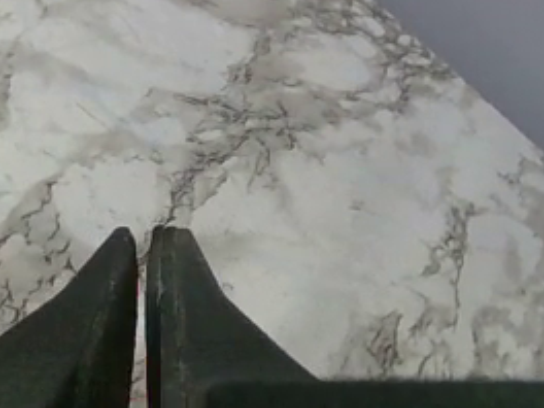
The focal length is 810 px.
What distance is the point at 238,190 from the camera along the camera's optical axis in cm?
39.5

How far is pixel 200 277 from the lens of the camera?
0.380 ft

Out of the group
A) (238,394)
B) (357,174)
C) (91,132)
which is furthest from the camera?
(357,174)

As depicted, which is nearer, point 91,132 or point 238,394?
point 238,394

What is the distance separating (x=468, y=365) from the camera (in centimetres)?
41.2

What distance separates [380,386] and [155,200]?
0.32 m

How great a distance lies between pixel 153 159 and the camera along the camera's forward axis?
37.1 centimetres

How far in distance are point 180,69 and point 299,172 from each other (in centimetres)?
8.5

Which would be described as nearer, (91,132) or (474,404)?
(474,404)

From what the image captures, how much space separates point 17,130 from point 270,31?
9.03 inches

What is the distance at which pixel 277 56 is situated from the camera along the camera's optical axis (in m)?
0.50

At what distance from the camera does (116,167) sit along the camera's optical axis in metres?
0.35

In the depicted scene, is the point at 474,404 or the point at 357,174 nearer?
the point at 474,404

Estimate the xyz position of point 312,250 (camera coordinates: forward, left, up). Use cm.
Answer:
(39.8, -1.8, -2.2)

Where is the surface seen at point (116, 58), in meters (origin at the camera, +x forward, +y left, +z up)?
(0.404, 0.080, 0.074)

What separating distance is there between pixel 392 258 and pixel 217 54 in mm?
151

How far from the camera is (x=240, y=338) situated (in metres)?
0.09

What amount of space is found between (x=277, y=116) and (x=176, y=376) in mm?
383

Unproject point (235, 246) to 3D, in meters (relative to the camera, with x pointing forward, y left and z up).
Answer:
(0.368, 0.017, -0.019)

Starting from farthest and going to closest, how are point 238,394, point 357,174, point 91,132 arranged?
point 357,174 → point 91,132 → point 238,394

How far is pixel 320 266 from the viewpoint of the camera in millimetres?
394

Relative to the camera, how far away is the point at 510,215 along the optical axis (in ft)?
1.79

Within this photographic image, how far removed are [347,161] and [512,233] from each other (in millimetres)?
129
